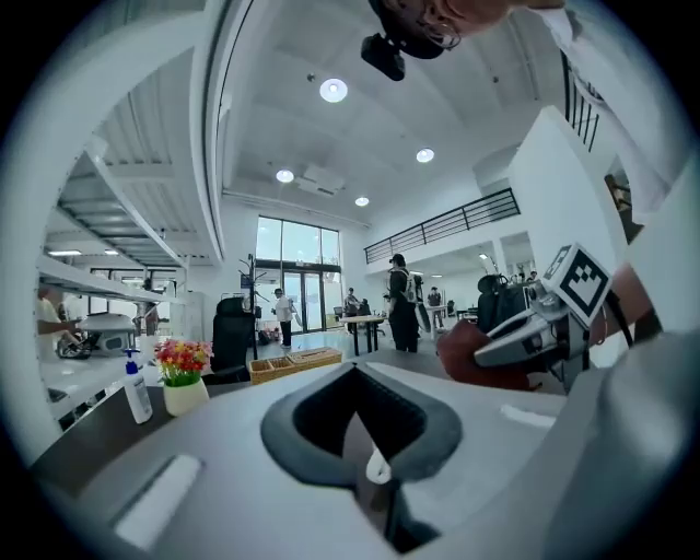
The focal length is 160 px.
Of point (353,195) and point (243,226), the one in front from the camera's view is point (243,226).
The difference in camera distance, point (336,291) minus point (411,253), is 4 feet.
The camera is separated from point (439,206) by 15 feet.
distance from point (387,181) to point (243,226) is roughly 17 feet
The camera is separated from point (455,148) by 12 feet.
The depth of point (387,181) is 17 feet.
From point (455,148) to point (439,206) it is 6 feet.
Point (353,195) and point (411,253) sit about 10 feet from each other.
